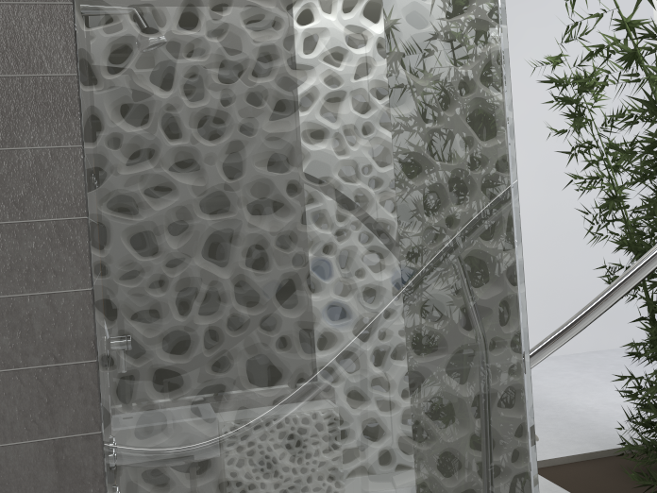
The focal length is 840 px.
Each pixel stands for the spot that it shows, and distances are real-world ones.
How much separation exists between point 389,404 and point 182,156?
65cm

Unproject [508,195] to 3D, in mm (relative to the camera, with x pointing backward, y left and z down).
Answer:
(-1781, -386, -108)

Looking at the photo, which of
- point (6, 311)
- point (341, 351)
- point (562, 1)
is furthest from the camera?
point (562, 1)

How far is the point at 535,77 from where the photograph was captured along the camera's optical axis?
30.8 feet

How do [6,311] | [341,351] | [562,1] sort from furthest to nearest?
[562,1]
[341,351]
[6,311]

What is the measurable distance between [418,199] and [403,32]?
349mm

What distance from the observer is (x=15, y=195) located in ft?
5.07

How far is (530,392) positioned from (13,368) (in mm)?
1039

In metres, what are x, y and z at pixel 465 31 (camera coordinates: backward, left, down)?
(-1.75, -0.29, -0.46)

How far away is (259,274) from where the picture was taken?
1655 millimetres

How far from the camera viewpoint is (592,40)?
31.4ft

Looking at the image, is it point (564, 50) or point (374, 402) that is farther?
point (564, 50)

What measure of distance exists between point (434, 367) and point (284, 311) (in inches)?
13.4

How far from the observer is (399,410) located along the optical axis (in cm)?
173

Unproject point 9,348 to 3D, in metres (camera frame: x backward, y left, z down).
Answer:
(-1.55, 0.58, 0.18)

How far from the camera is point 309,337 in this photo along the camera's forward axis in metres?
1.68

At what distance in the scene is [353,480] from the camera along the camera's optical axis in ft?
5.60

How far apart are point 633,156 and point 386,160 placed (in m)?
3.26

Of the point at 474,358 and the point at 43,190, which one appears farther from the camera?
the point at 474,358

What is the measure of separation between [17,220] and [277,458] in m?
0.67

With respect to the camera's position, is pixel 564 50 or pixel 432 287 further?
pixel 564 50

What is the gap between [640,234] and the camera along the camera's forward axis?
4.86 meters

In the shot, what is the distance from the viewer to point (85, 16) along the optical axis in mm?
1569
